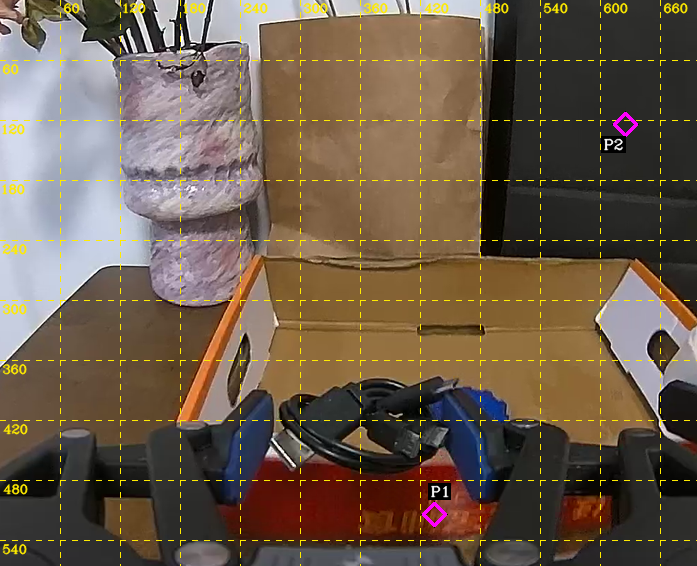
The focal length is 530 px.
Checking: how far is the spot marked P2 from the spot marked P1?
about 34.5 cm
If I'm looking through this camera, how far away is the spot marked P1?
about 24.5 cm
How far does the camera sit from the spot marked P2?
about 38.9 cm
